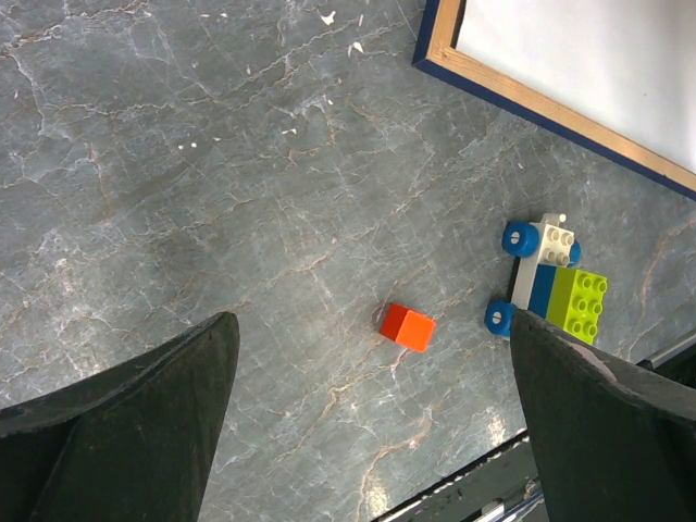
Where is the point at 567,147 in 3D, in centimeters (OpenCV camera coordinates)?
(18.7, -9.7, 38.8)

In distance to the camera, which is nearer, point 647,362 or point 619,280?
point 619,280

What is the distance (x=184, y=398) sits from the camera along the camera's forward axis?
4.28 inches

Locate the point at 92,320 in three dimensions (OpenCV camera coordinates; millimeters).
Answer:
(-140, 33, 267)

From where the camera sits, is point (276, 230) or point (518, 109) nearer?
point (276, 230)

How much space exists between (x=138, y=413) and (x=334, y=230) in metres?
0.233

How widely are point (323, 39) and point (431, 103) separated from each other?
3.43 inches

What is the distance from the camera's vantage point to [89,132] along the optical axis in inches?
10.06

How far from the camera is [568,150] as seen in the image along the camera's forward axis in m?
0.388

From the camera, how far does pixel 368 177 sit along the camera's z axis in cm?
31.9

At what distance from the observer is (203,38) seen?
10.68 inches

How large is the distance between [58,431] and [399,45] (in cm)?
31.4

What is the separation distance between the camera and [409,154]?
331 millimetres

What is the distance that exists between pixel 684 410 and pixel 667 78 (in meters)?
0.478

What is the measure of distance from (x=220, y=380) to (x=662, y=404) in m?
0.105

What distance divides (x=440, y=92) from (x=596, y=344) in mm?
276

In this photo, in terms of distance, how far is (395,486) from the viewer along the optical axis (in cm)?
35.6

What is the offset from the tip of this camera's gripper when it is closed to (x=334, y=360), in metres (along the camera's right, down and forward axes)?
(-0.017, 0.049, 0.176)

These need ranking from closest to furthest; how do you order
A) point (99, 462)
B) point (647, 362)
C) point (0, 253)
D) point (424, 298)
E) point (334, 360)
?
point (99, 462) < point (0, 253) < point (334, 360) < point (424, 298) < point (647, 362)

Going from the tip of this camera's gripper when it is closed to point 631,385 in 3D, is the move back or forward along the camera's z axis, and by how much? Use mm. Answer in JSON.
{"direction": "back", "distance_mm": 66}

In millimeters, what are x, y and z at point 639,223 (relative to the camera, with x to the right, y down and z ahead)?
(282, -36, 433)

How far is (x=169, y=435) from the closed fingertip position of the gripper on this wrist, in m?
0.069

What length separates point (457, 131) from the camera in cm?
34.4

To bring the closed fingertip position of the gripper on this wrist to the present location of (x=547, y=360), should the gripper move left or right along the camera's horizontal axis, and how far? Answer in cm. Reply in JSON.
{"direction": "right", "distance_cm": 4.1}

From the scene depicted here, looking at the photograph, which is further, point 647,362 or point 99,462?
point 647,362

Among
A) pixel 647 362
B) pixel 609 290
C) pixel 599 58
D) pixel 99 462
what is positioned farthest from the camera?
pixel 647 362

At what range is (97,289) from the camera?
26.6 cm
